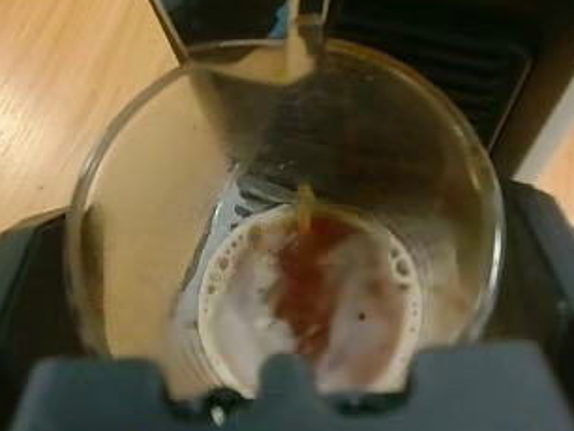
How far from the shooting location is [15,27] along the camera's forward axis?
0.26 m

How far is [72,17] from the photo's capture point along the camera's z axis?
26.0cm

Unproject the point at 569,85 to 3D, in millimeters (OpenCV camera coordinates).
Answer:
(50, -23, 101)

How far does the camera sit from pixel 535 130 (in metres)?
0.12

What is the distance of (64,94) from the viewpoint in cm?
24.4

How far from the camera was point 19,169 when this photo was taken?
23.1cm

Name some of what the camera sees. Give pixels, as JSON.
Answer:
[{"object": "glass", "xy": [286, 223]}]

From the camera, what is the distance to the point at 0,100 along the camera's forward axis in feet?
0.81

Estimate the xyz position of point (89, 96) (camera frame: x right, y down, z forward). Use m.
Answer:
(-0.085, -0.051, 0.242)

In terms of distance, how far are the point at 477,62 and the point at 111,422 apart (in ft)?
0.27

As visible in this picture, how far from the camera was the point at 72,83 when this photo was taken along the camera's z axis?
245mm

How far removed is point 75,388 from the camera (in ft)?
0.18
